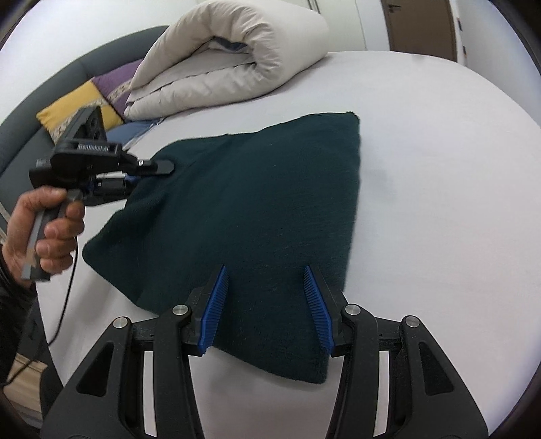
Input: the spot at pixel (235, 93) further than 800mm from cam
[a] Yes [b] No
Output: b
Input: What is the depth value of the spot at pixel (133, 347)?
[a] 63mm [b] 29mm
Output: a
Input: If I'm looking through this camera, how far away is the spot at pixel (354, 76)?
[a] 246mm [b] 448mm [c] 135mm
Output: b
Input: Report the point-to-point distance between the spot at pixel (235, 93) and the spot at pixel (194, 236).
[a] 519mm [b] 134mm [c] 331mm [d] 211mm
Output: a
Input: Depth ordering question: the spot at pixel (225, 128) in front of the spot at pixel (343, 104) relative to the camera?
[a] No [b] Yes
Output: a
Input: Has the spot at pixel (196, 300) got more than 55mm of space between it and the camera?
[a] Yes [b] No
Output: a
